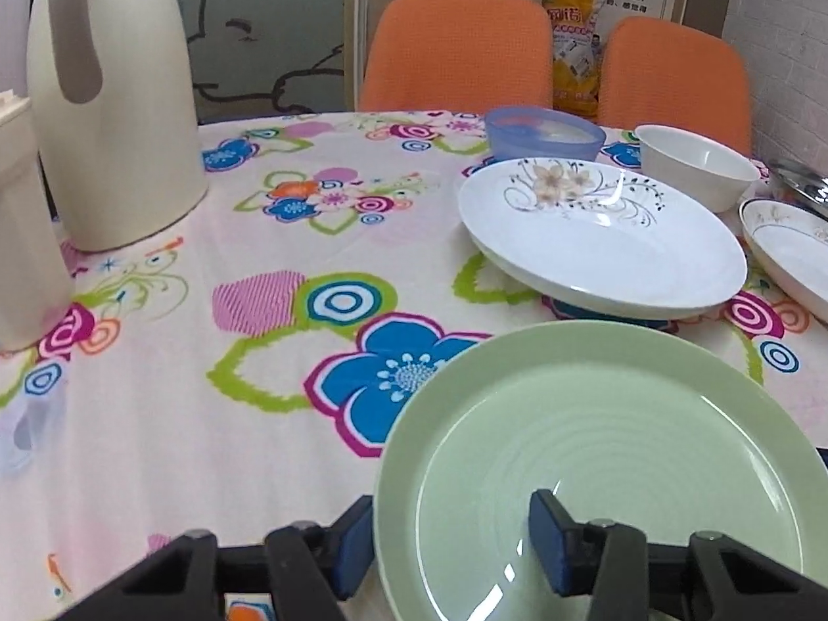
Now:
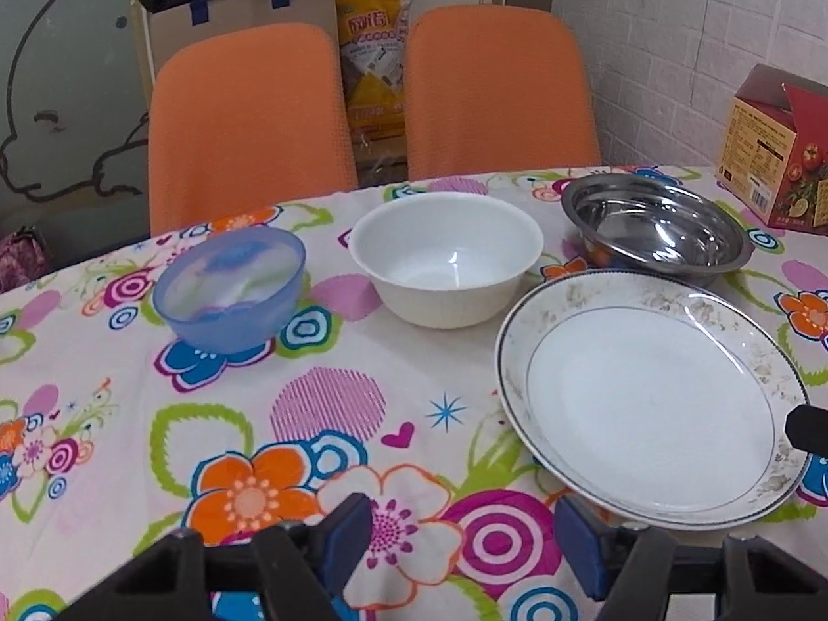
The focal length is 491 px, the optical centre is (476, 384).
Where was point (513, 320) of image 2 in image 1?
[745, 206]
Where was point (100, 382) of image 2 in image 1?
[407, 173]
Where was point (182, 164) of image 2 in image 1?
[398, 86]
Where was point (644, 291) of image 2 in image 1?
[815, 226]
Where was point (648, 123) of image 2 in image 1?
[794, 156]
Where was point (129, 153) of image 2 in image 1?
[314, 78]
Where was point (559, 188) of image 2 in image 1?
hidden
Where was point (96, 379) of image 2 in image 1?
[402, 171]
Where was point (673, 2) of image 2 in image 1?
out of view
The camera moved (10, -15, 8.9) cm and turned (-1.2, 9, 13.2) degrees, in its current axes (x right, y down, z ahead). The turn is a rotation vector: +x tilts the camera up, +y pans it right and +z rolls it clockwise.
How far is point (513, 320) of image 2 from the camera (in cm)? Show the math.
Same point in image 1: (745, 206)
Lens distortion: too large to triangulate
Depth ≈ 25.6 cm
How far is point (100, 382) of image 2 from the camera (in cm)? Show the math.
Same point in image 1: (407, 173)
Lens distortion: too large to triangulate
Depth ≈ 25.3 cm
